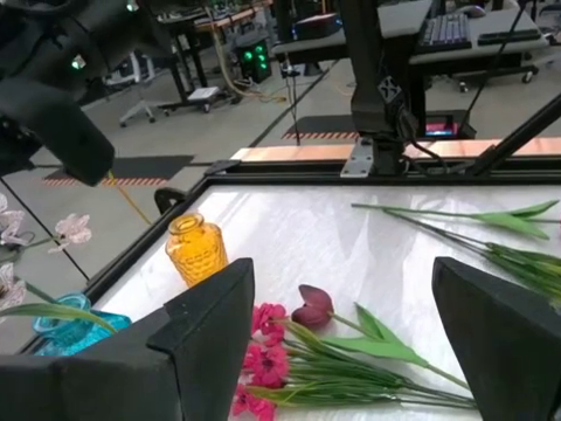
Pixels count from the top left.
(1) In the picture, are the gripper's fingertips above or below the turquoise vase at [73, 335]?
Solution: Above
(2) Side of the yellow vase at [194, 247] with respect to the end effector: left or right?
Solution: Left
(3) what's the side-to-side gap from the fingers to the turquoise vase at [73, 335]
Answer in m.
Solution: 0.223 metres left
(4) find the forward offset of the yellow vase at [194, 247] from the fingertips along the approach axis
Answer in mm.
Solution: 345 millimetres
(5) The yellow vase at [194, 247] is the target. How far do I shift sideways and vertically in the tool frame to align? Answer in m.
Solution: 0.157 metres left, 0.150 metres down
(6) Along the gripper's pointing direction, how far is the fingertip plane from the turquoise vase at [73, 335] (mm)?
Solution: 183 millimetres
